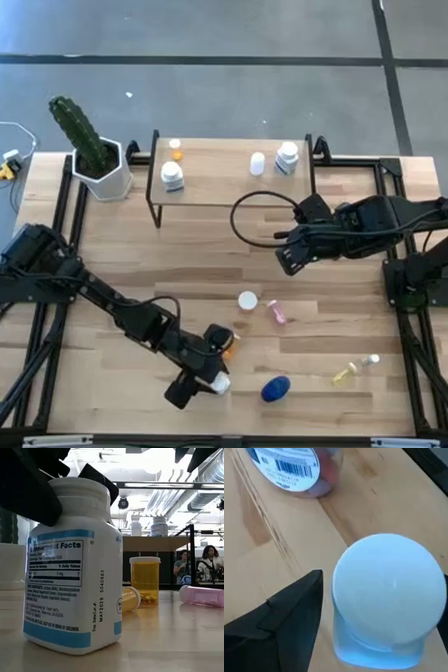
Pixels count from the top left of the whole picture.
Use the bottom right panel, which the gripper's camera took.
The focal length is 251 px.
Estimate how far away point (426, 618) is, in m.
0.078
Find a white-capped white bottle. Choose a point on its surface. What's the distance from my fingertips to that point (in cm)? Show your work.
Where the fingertips would meet: at (380, 583), depth ≈ 11.0 cm
White-capped white bottle: at (388, 591), depth ≈ 8.1 cm
Forward = object depth − fingertip depth = 8.1 − 11.0 = -2.9 cm
Right of the fingertips ≈ 0.0 cm
Down from the fingertips ≈ -0.2 cm
Straight-line distance = √(forward² + right² + down²) = √((-2.9)² + 0.0² + (-0.2)²) = 2.9 cm
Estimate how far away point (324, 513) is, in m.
0.200
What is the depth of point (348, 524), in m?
0.197
